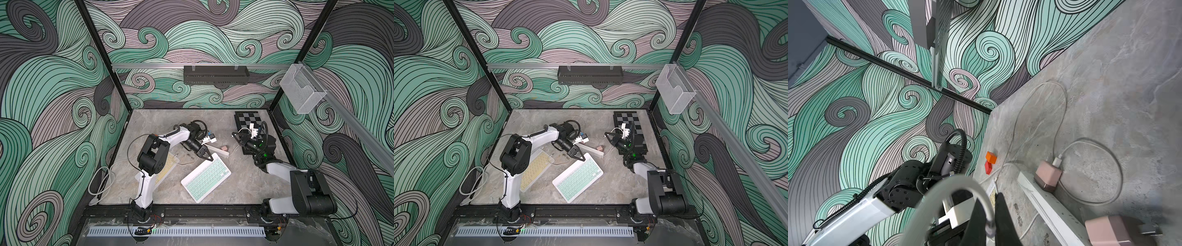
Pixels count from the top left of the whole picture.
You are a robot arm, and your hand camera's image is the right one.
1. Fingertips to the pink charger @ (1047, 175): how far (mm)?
The gap is 210 millimeters.
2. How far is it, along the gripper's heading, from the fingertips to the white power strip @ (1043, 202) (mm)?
I'd say 91 millimeters.
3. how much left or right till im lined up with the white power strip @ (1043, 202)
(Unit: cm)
Around 9.2 centimeters to the right.
